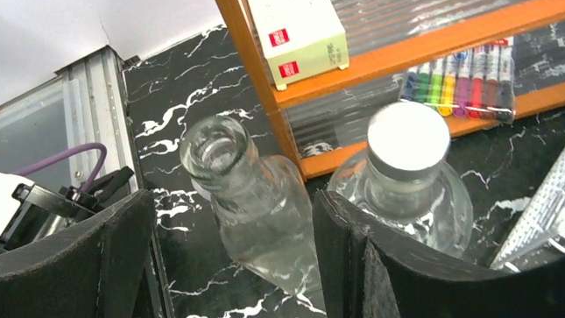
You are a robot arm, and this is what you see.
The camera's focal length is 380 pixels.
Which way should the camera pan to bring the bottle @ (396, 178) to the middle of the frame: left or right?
right
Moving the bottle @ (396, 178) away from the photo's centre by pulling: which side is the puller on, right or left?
right
